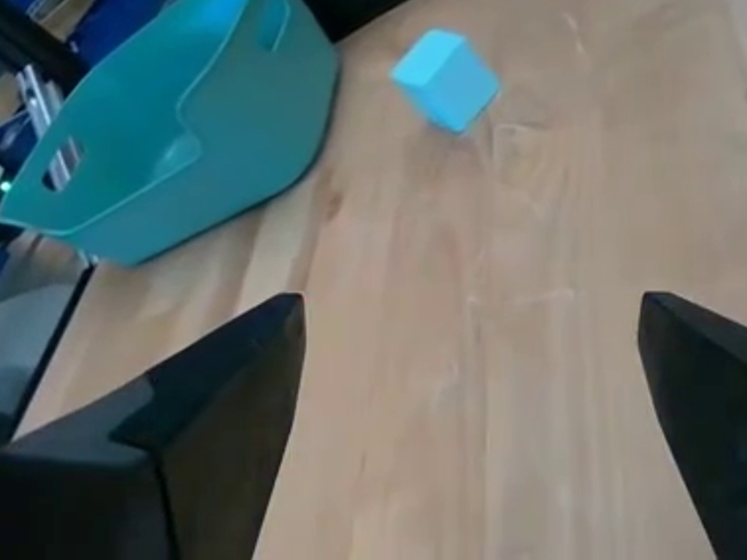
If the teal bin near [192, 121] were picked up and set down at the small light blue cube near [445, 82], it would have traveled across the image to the right.
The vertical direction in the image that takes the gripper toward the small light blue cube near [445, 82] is up.
